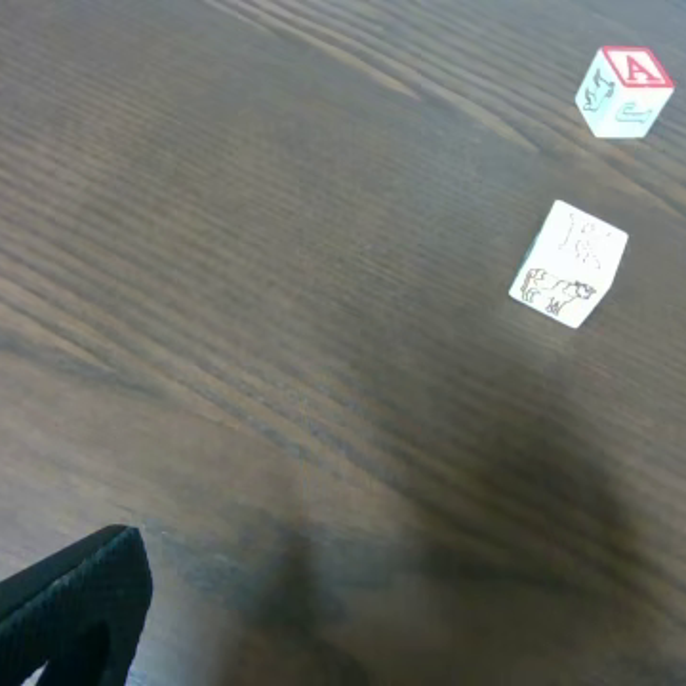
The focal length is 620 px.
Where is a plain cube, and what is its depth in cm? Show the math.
Position in the image: (568, 265)
Opposite edges: (545, 315), (594, 218)
Span in pixels = √((594 - 545)² + (315 - 218)²) = 109 px
Actual span ≈ 4.0 cm
Distance from the camera = focal length · actual span / span in pixels = 620 · 4.0 / 109 = 22.8 cm
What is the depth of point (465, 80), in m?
0.304
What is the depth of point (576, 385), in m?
0.228
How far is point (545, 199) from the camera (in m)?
0.274
